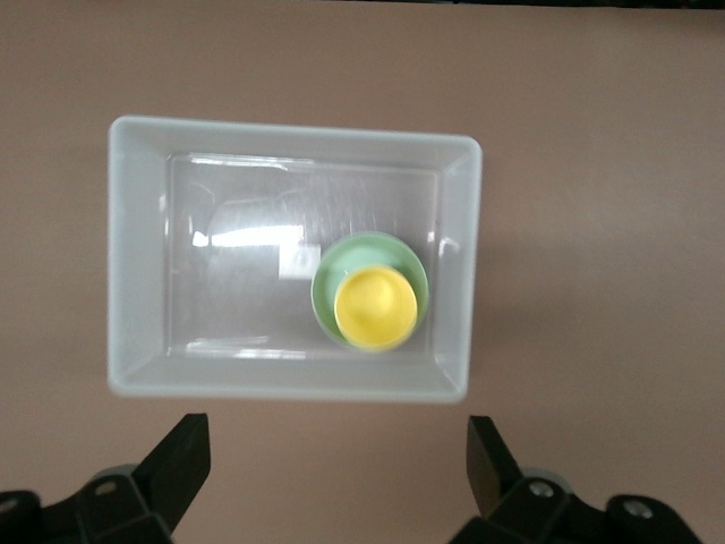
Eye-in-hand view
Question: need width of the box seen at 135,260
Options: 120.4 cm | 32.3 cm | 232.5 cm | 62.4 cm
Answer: 32.3 cm

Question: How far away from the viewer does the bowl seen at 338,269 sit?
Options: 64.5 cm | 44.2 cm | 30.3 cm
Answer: 44.2 cm

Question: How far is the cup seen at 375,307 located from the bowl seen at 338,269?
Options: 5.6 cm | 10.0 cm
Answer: 5.6 cm

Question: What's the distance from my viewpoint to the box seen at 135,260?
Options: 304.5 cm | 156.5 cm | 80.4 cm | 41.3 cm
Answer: 41.3 cm

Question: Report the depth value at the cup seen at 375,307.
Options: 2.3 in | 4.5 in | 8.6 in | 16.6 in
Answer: 16.6 in

